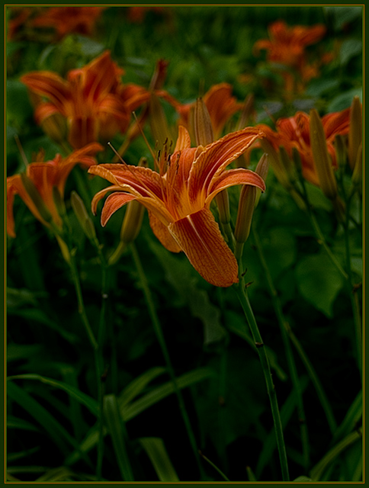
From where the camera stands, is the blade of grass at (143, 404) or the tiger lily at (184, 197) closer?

The tiger lily

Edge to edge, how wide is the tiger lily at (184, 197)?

Approx. 11.2 cm

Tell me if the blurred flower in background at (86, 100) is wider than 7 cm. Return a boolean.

True

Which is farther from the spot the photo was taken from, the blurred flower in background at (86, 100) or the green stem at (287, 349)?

The blurred flower in background

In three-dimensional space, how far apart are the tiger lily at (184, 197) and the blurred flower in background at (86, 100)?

Approx. 23.1 cm

